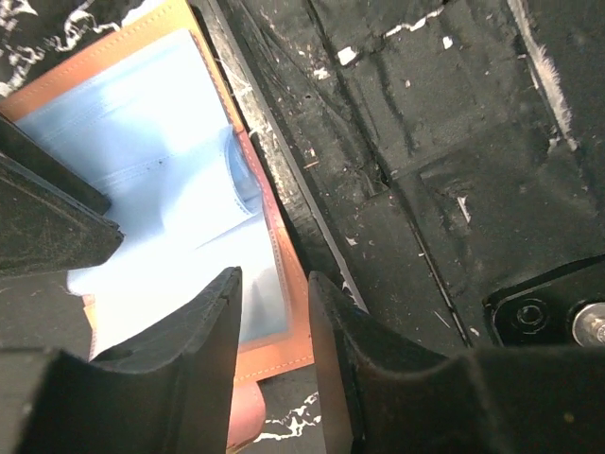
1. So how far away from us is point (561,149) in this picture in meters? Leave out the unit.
0.157
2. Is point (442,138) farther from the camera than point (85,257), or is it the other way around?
point (442,138)
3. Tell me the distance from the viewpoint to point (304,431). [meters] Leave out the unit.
0.193
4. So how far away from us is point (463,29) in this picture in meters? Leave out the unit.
0.155
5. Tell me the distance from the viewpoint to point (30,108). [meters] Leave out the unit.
0.173
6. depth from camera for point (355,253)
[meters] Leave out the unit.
0.179
